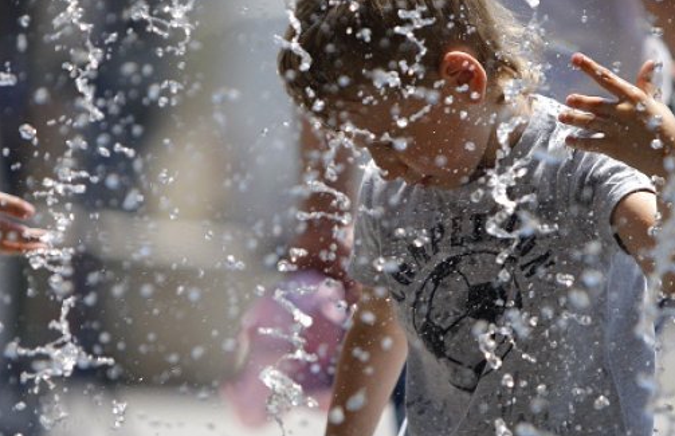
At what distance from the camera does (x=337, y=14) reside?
3.42m

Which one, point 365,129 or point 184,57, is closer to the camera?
point 365,129

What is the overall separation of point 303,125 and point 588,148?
1451 mm

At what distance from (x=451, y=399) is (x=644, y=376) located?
0.77 ft

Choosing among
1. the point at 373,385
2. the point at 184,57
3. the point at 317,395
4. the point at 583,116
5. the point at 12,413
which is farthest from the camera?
the point at 184,57

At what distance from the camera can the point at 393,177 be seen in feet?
11.2

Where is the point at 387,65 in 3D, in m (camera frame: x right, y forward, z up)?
(0.06, 3.34, 0.17)

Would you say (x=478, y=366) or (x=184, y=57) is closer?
(x=478, y=366)

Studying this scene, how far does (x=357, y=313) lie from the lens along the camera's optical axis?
3823 mm

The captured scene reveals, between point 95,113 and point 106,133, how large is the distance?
849 mm

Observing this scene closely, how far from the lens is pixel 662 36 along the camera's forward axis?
4.35m

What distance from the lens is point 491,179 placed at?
135 inches

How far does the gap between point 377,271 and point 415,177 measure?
245 millimetres

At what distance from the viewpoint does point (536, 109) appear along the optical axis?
11.6 ft

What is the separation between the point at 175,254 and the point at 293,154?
220cm

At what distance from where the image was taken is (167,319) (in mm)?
8717

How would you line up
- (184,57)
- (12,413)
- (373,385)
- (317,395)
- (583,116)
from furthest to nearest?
(184,57) → (12,413) → (317,395) → (373,385) → (583,116)

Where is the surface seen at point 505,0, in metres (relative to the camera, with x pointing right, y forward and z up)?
(0.24, 4.10, 0.30)

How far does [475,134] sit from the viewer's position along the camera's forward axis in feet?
11.3

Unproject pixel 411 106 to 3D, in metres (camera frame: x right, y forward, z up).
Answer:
(0.09, 3.37, 0.13)

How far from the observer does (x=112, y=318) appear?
8185mm

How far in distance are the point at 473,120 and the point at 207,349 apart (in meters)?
4.43

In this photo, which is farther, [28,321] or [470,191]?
[28,321]
